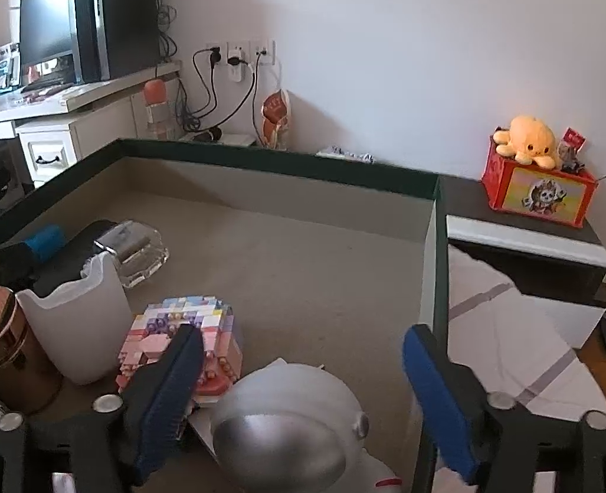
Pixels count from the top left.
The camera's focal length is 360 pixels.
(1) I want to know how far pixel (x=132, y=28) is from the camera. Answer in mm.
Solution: About 914mm.
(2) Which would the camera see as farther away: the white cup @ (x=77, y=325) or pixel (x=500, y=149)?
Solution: Pixel (x=500, y=149).
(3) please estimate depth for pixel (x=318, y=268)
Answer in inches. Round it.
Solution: About 9in.
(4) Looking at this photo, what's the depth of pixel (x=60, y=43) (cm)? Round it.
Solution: About 105cm.
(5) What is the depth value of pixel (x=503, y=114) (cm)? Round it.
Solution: About 96cm.
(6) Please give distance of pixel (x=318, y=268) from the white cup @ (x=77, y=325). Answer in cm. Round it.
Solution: About 15cm.
